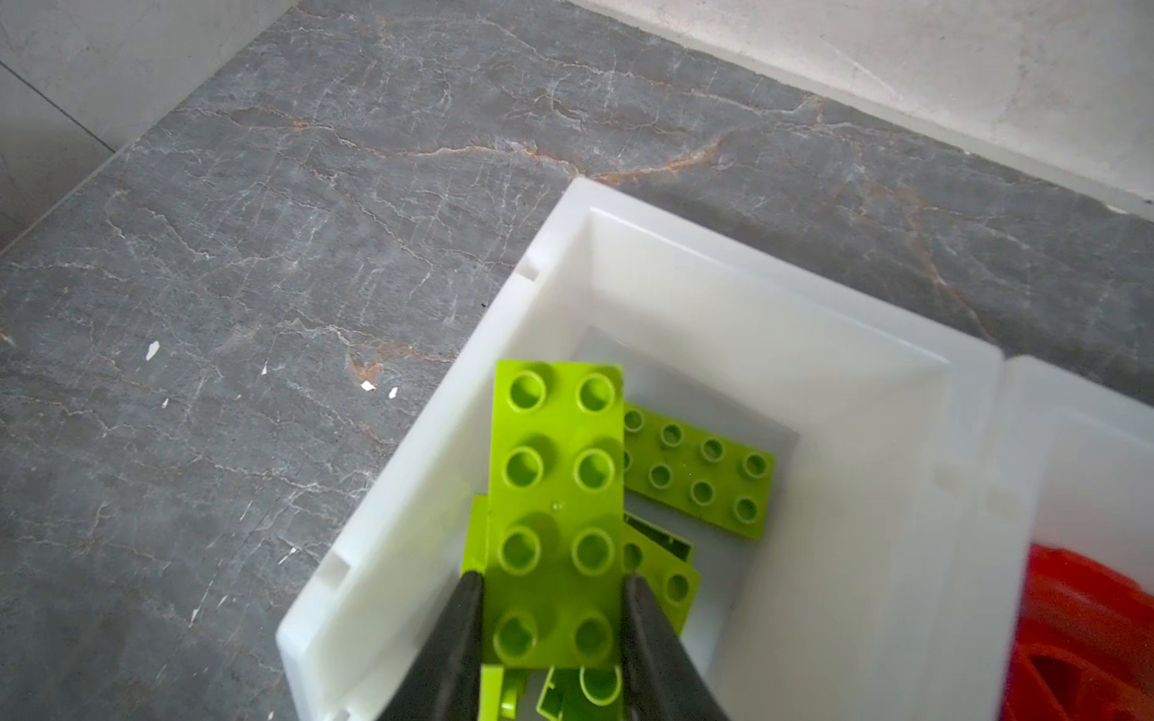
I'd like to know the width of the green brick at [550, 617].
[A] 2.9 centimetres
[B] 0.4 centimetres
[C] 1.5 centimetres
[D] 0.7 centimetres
A
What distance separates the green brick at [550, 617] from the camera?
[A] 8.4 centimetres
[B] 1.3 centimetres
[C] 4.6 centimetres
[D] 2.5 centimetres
A
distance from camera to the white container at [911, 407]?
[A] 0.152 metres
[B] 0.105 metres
B
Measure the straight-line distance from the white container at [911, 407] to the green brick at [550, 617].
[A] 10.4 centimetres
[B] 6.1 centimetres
A
